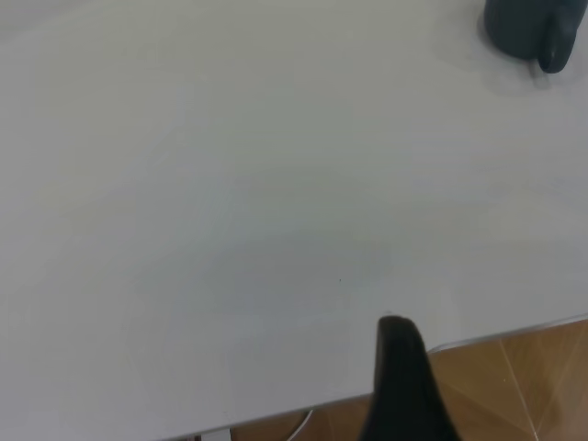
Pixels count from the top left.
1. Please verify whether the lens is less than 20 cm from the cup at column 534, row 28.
no
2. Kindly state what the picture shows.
The picture shows a white tabletop with a dark, mug-like object at the upper right and a dark gripper finger at the bottom, above a brown floor.
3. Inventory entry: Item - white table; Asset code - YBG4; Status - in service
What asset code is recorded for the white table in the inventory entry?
The recorded asset code is YBG4.
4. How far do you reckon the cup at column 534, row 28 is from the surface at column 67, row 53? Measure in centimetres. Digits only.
44.4
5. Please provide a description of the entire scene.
A largely bare white tabletop fills most of the view, with a dark, mug-like object partly visible at the upper right. A dark gripper finger extends upward from the bottom edge of the image. Beyond the edge of the table, a brown, wood-toned floor can be seen along with part of a pale cable.
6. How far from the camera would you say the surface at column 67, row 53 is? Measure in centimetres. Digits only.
57.4
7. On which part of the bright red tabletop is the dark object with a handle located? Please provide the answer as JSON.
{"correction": "The tabletop is not bright red; it is white.", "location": "upper right"}
